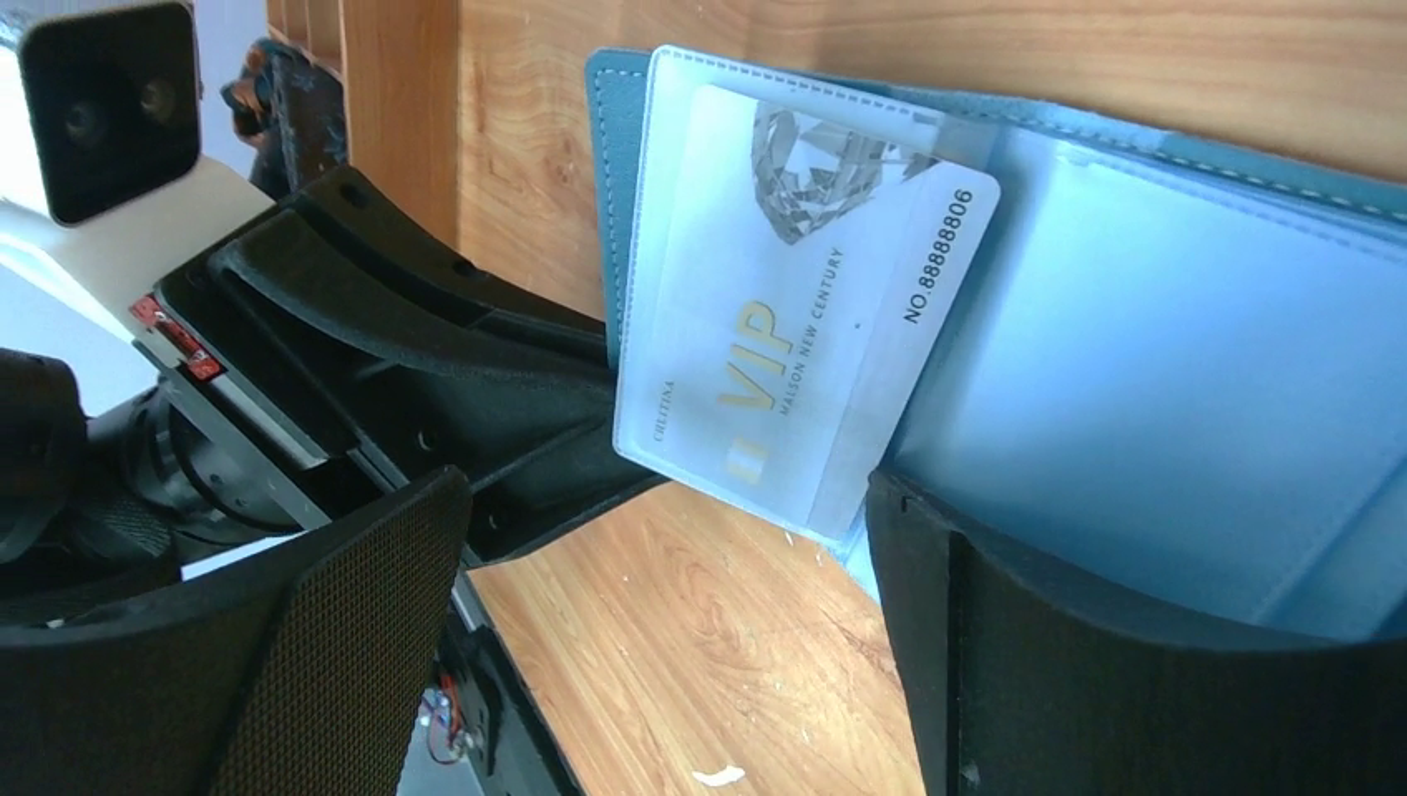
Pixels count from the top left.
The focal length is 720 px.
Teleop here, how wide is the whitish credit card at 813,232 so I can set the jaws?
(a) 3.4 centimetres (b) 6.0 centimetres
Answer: (b)
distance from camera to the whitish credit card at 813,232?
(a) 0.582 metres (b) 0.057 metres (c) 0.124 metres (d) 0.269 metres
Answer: (c)
